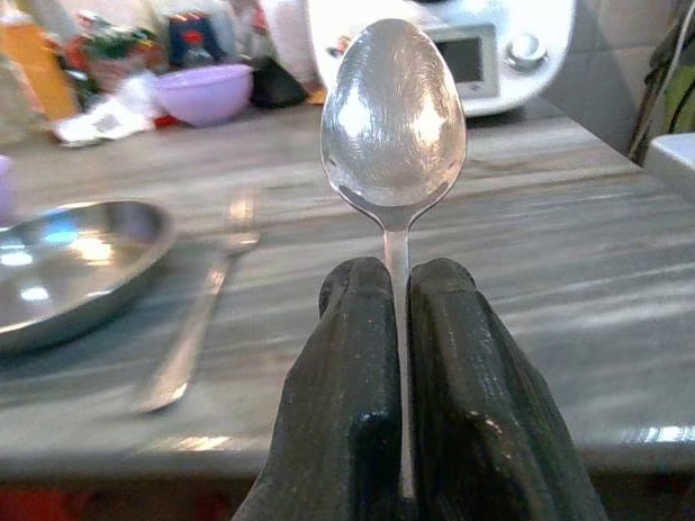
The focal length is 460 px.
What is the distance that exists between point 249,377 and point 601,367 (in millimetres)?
158

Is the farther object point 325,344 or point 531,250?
point 531,250

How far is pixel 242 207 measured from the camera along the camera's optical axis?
0.38 metres

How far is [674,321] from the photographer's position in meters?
0.21

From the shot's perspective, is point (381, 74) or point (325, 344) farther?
point (381, 74)

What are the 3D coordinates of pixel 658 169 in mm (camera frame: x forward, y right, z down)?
(415, 286, -84)

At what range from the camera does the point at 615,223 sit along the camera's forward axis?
29.5 cm

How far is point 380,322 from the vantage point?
2.85 inches

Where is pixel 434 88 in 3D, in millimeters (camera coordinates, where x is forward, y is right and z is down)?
(124, 24, -47)

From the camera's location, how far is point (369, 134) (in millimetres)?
120

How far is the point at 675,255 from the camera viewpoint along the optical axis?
258mm

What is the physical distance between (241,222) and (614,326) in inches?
10.25

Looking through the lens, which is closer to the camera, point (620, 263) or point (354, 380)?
point (354, 380)

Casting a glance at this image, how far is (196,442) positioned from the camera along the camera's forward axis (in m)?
0.19

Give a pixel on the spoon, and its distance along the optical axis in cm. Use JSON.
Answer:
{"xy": [393, 117], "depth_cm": 12.0}

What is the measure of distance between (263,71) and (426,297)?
68.1cm

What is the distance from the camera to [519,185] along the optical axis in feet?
1.19

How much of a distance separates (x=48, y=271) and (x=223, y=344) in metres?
0.16
